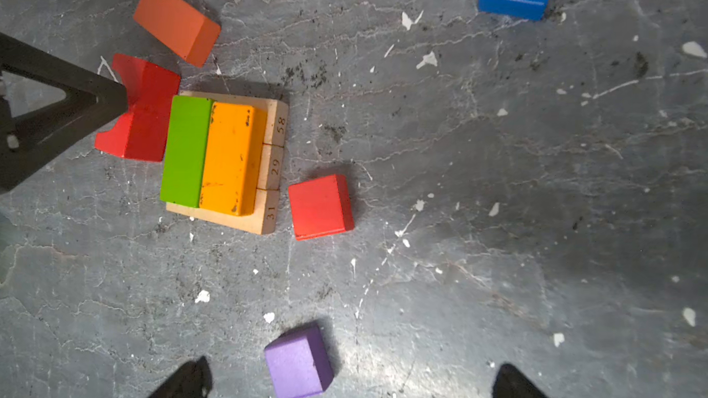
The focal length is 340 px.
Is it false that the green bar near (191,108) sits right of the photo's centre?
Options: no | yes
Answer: yes
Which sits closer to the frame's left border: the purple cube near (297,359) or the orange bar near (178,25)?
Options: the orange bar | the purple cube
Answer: the orange bar
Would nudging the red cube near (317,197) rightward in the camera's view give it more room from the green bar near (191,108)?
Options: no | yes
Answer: yes
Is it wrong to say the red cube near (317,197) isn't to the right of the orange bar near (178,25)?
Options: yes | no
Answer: yes
